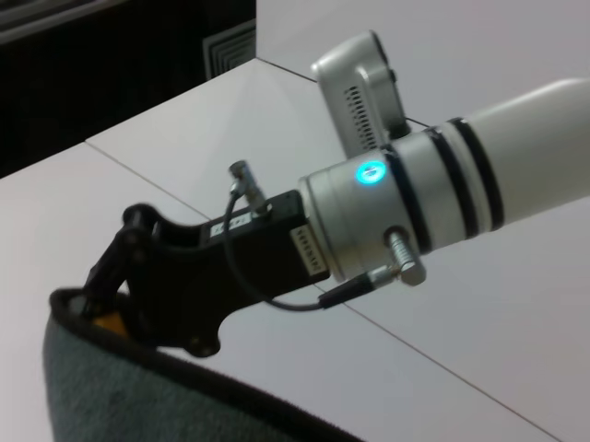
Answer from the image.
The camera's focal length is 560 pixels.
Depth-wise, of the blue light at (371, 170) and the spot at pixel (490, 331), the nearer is the blue light at (371, 170).
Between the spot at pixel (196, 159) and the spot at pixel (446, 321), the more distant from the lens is the spot at pixel (196, 159).
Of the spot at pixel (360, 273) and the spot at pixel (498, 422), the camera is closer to the spot at pixel (360, 273).
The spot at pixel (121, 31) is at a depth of 1642 millimetres.
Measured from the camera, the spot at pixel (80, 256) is 629 millimetres away.
